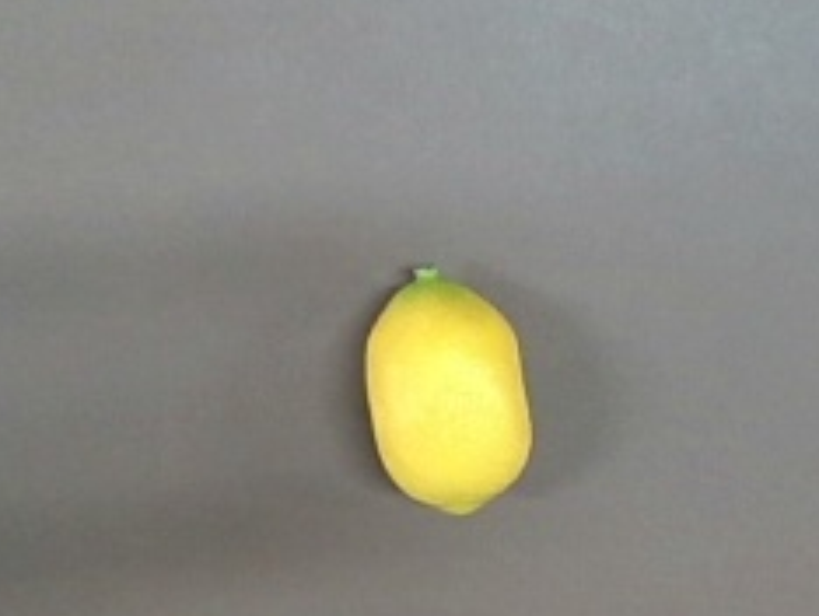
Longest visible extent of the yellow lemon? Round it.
9 cm
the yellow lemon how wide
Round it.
5 cm
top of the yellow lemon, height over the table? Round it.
5 cm
